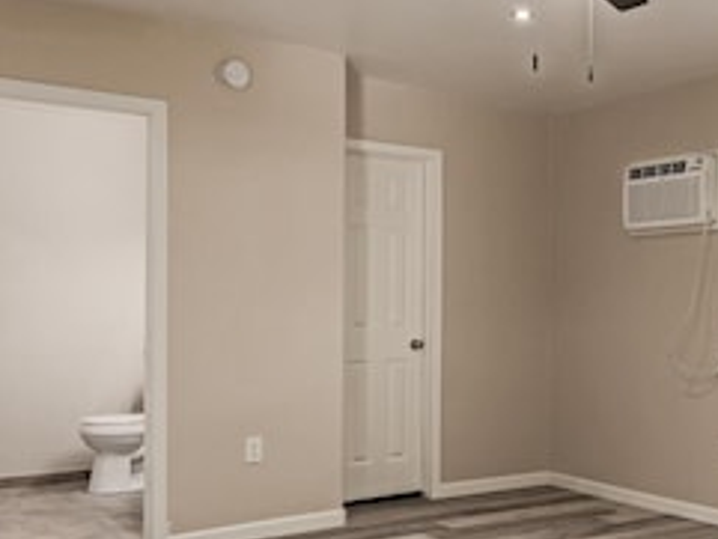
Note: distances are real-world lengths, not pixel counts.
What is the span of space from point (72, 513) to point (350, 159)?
102 inches

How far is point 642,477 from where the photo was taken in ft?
17.4

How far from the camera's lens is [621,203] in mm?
5541

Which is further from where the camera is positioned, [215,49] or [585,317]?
[585,317]

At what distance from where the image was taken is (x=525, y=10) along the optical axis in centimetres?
400

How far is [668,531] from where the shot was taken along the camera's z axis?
15.2 ft

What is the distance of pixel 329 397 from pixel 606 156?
7.68ft

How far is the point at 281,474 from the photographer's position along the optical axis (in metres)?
4.82

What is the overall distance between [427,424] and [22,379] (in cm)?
272

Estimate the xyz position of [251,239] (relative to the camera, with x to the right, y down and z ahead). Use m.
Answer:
(-0.51, -0.14, 4.78)

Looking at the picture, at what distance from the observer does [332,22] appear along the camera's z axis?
175 inches

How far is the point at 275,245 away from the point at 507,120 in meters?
2.01

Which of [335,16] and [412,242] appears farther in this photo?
[412,242]

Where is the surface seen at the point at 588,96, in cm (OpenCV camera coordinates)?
(144, -108, 557)

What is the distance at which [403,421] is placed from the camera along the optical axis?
18.8ft

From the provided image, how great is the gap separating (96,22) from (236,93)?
690 millimetres

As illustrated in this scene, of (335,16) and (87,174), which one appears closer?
(335,16)

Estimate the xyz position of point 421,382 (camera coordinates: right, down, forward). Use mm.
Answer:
(416, 714, 5745)

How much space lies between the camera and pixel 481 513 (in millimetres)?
5147

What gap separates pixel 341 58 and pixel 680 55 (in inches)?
70.9

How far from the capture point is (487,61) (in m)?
4.92
